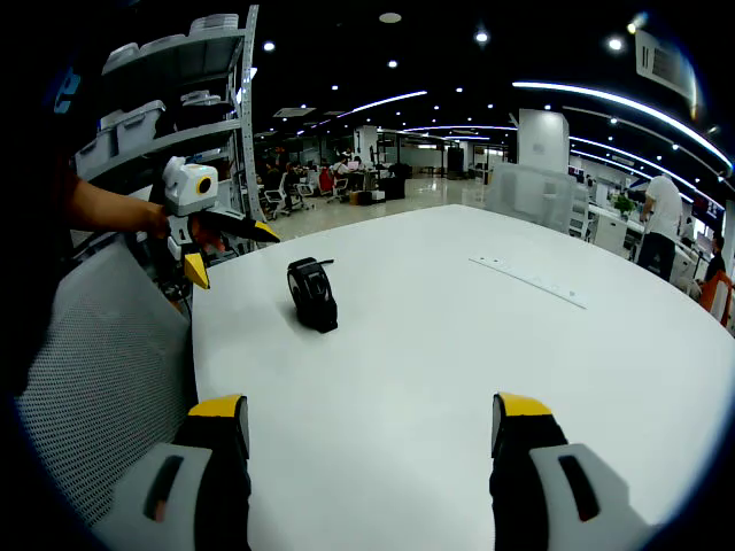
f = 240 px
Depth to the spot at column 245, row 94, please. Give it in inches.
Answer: ~27.8 inches
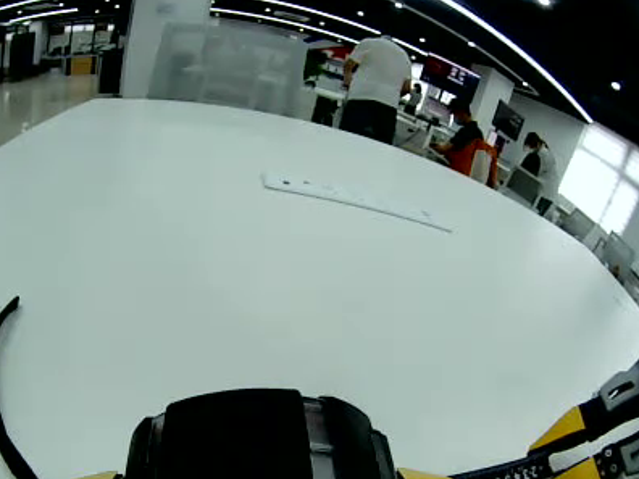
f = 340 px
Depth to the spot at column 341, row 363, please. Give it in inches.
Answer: ~8.1 inches
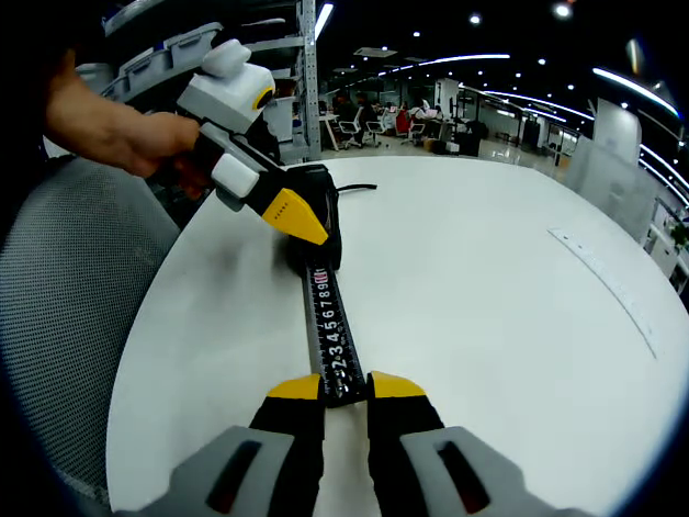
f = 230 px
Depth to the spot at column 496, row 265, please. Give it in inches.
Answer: ~8.3 inches
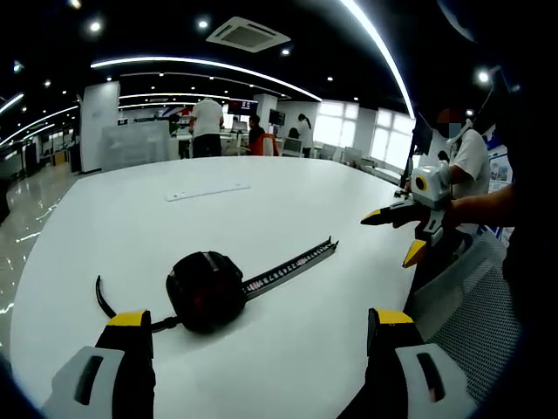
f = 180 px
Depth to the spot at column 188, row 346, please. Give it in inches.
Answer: ~6.2 inches
